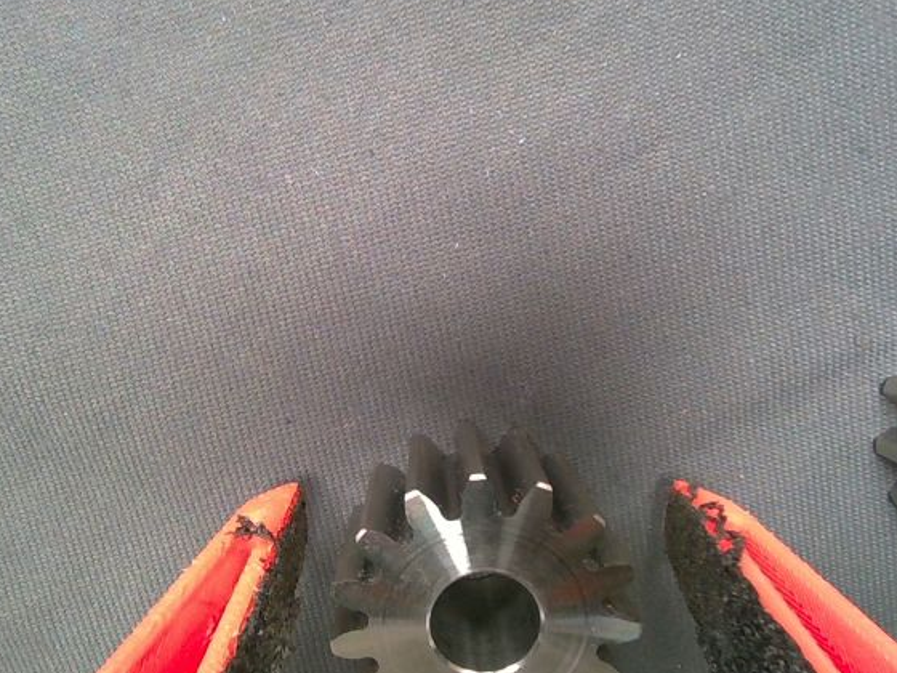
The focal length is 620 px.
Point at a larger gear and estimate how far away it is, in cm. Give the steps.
Pixel: (476, 590)
Edge pixels: (337, 579), (631, 579)
Apparent span = 631 - 337 = 294 px
Real span ≈ 3.9 cm
Depth = focal length × real span / apparent span = 620 × 3.9 / 294 = 8.2 cm
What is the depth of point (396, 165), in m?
0.096
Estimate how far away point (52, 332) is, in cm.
9.9
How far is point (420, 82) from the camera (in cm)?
9.4
